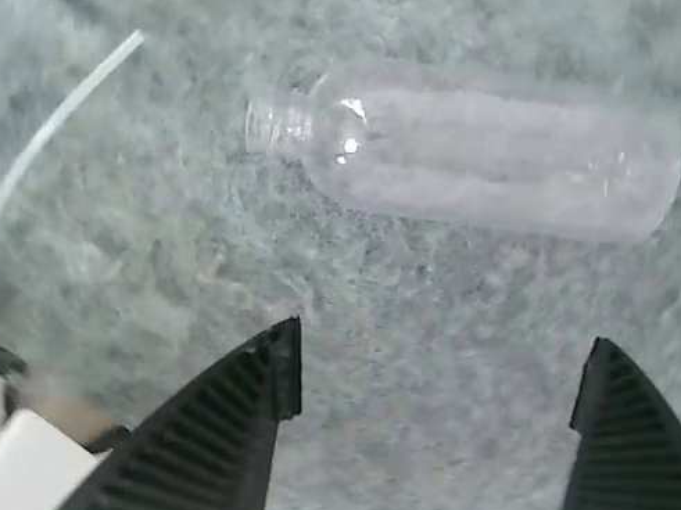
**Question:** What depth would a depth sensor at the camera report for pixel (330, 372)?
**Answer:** Around 223 mm

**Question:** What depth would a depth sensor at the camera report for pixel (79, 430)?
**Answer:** Around 232 mm

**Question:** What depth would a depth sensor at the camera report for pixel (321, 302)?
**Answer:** Around 214 mm

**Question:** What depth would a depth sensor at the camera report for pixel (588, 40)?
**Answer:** Around 184 mm

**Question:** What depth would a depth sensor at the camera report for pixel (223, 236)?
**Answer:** Around 205 mm

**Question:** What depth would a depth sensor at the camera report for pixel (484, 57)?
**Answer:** Around 185 mm

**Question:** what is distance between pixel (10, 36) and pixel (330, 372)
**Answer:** Around 144 mm

